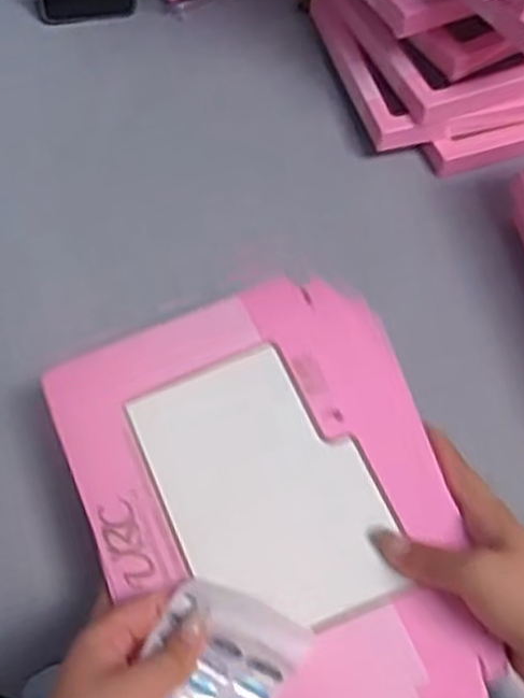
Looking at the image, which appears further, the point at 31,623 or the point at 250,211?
the point at 250,211

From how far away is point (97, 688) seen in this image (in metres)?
0.35

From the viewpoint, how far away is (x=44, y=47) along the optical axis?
2.261ft

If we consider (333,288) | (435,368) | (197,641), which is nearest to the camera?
(197,641)

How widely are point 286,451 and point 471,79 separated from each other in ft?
1.03

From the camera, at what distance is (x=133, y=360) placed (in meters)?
0.48

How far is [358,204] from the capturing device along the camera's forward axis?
593mm

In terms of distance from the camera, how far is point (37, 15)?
0.70 metres

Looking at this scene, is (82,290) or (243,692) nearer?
(243,692)

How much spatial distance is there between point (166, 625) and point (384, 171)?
366mm

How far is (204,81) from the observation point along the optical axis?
67.1 cm

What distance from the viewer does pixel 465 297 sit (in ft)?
1.80

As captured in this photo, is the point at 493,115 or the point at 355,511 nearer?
the point at 355,511

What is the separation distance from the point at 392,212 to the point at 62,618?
34.2cm

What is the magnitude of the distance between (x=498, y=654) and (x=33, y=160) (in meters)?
0.48

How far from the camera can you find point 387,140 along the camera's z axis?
0.61 meters

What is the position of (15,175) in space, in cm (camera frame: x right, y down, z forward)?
(-18.8, -13.1, 63.8)

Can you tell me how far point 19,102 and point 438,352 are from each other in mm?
382

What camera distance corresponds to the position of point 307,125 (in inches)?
25.40

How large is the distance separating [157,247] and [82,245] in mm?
57

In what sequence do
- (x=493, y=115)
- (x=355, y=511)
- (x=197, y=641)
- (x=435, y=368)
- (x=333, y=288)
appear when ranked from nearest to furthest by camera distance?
1. (x=197, y=641)
2. (x=355, y=511)
3. (x=333, y=288)
4. (x=435, y=368)
5. (x=493, y=115)

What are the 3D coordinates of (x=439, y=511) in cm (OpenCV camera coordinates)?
(8.9, 8.2, 42.6)

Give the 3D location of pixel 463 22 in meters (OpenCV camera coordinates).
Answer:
(0.133, -0.218, 0.597)
